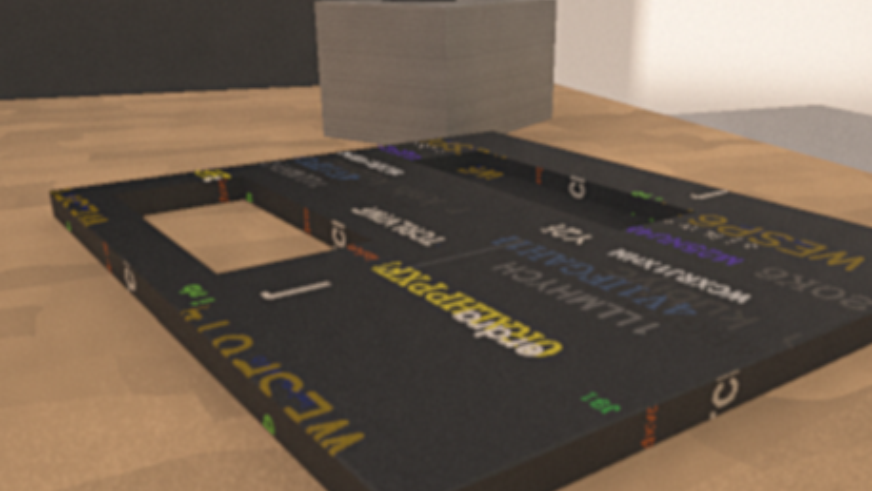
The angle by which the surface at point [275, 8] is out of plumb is 0°.
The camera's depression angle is 18°.
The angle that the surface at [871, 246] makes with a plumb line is 90°.
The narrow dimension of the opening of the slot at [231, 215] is 2 inches.
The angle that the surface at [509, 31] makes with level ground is 90°.
